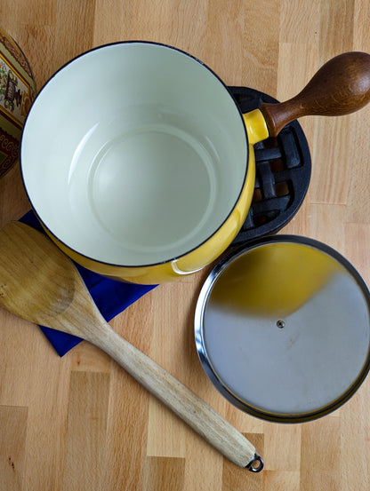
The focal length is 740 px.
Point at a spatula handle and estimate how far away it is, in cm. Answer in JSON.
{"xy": [180, 400], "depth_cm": 73.2}
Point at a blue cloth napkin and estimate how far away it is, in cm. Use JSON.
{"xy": [100, 294], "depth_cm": 75.3}
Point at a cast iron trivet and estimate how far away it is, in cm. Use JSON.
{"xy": [275, 172], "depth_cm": 72.8}
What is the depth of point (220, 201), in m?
0.72
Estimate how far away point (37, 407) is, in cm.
75.7
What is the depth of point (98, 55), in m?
0.67
